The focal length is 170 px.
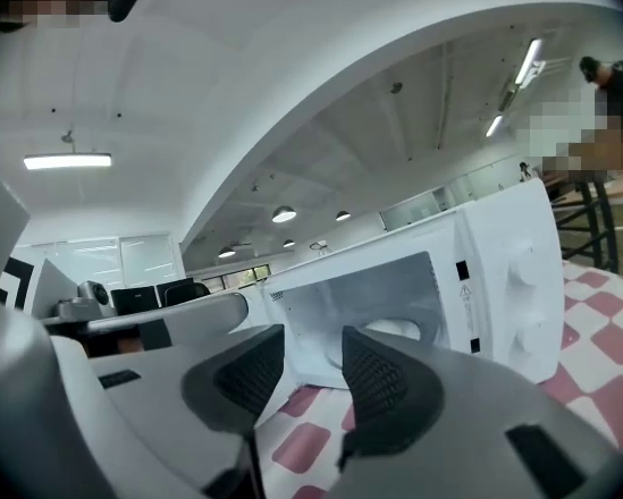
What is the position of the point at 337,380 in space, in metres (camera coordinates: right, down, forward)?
(0.046, 0.240, 0.268)

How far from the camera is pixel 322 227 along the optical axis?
6085mm

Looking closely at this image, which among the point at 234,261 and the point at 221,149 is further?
the point at 234,261

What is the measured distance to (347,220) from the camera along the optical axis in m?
5.643

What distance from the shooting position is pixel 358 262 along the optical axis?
0.224 metres

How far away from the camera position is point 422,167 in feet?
13.097

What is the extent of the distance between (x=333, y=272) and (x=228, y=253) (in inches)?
211.53

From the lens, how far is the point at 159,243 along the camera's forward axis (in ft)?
8.169

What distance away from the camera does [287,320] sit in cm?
33.7

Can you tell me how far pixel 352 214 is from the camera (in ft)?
17.757

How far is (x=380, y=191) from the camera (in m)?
4.719

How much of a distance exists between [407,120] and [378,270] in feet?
12.200

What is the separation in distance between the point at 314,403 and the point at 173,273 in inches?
130.90

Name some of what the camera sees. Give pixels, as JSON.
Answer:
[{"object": "plate", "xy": [395, 329]}]

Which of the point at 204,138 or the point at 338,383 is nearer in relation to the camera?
the point at 338,383

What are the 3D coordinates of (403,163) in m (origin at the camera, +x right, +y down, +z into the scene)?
(2.606, -2.426, 4.179)

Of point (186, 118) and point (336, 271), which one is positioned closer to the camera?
point (336, 271)

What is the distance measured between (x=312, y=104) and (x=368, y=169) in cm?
368.0
